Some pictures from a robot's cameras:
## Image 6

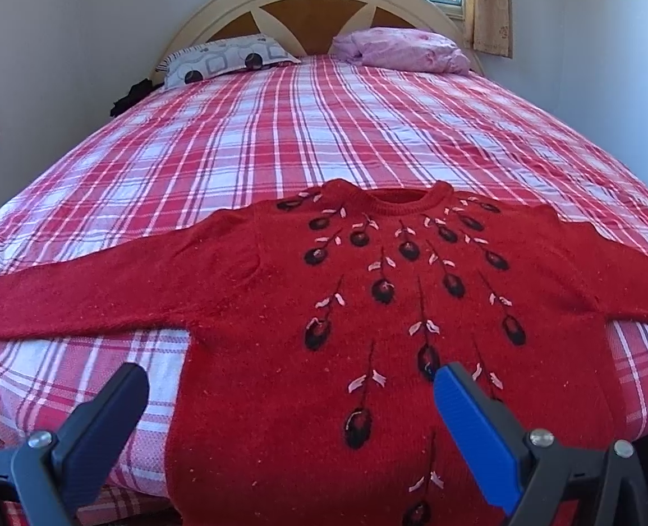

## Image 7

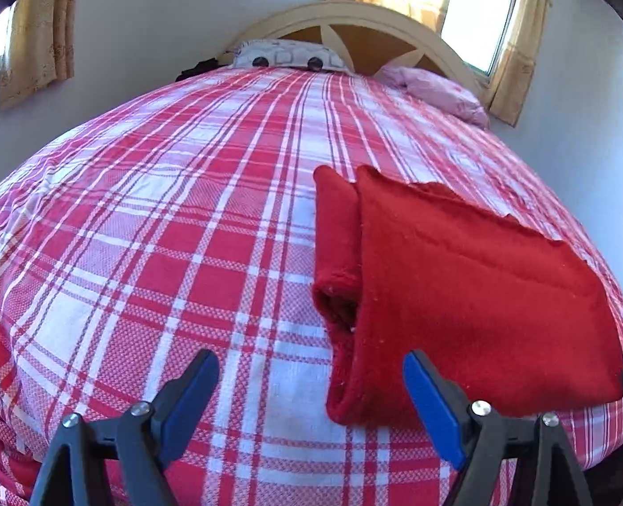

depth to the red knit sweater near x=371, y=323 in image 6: 27.0 centimetres
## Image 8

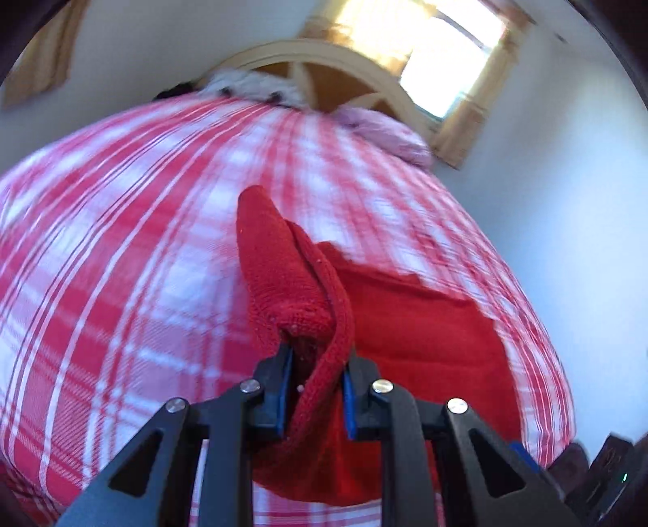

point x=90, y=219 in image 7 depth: 18.9 centimetres
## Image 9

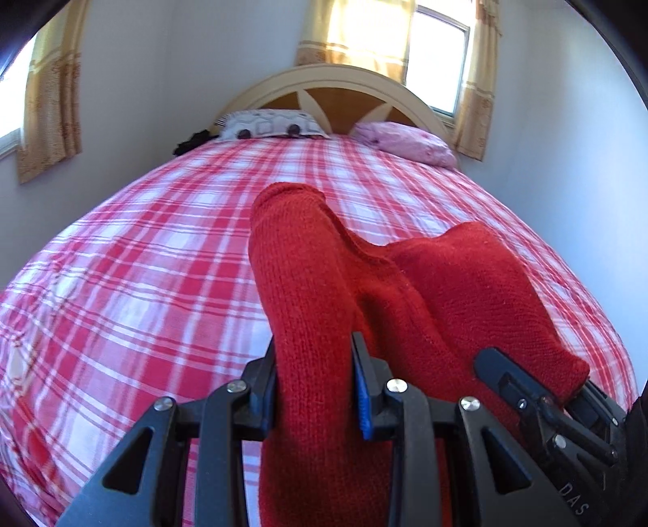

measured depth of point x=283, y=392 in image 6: 22.4 centimetres
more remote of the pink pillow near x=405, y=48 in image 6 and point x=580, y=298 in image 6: the pink pillow near x=405, y=48 in image 6
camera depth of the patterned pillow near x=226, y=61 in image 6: 125.5 centimetres
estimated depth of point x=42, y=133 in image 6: 123.7 centimetres
